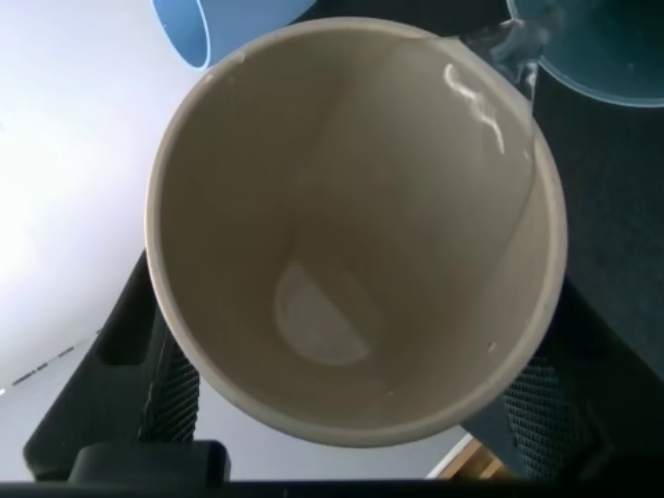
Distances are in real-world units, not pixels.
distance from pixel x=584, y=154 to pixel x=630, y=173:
2.2 centimeters
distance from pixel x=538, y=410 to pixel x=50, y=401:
60.4 centimeters
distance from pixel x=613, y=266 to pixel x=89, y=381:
26.1 centimeters
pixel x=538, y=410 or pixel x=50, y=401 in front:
pixel x=538, y=410
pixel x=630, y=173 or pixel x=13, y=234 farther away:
pixel x=13, y=234
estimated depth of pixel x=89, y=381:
7.2 centimeters
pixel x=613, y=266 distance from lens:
25.0 centimeters
